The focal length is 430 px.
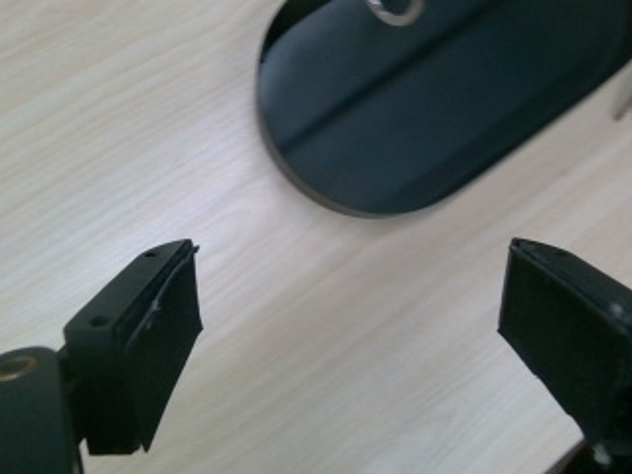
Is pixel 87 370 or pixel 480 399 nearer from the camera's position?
pixel 87 370

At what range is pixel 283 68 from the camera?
0.272m

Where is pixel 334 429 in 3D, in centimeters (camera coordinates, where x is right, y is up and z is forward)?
(1.1, -11.9, 26.4)

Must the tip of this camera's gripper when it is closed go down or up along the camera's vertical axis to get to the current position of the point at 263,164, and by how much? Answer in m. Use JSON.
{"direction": "up", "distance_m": 0.052}

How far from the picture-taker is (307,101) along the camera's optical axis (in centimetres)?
27.3

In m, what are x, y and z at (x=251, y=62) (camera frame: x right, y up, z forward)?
(-0.041, 0.112, 0.271)

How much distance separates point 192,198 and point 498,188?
202 mm

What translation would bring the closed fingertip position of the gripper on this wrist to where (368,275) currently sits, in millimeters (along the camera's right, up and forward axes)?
(25, -18, 161)

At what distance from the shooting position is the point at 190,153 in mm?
261

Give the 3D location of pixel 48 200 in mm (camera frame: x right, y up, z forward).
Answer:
(-157, 22, 246)

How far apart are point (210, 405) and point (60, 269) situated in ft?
0.390

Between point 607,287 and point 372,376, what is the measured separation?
0.691ft

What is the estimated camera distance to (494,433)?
0.917 ft

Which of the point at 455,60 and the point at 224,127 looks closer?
the point at 224,127

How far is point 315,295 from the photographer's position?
0.877 feet

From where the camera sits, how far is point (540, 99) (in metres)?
0.300

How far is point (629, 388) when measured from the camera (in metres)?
0.066

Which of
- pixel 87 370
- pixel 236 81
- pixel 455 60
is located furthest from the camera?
pixel 455 60

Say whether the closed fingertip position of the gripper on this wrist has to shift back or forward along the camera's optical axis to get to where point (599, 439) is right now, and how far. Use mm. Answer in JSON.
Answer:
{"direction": "back", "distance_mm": 42}

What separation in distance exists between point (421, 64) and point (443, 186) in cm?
8.4

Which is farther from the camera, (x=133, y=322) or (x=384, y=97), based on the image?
(x=384, y=97)

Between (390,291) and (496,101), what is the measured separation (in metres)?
0.150

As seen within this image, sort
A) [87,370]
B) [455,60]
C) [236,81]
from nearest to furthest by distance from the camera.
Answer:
[87,370]
[236,81]
[455,60]

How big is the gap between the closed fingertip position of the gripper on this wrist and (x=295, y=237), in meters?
0.157

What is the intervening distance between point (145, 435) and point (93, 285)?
7.98 inches

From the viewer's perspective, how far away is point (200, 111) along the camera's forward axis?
0.263m

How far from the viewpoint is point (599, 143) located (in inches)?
12.12
